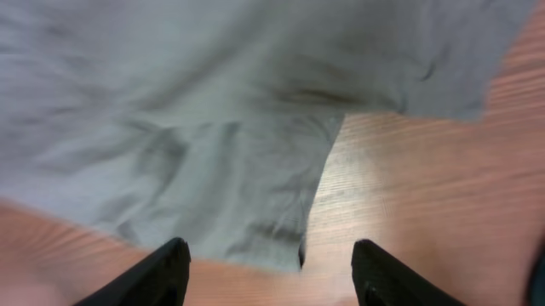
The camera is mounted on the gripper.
(1) Please give the horizontal and the vertical move that line up the jaws with the grey fabric at x=179, y=99. [centimeters] Count right and up as positive.
Solution: (-8.1, +1.3)
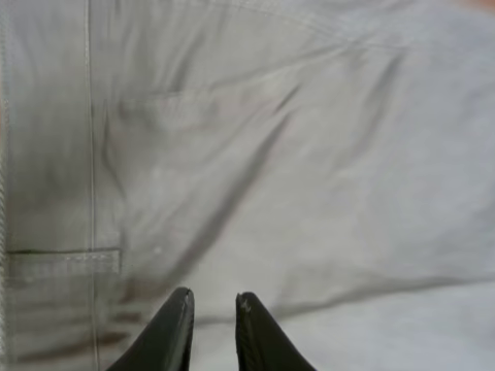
(2) Please give the horizontal and the vertical move that line up the jaws with the grey fabric at x=281, y=148. [centimeters] Count right and up as positive.
Solution: (+3.8, +0.5)
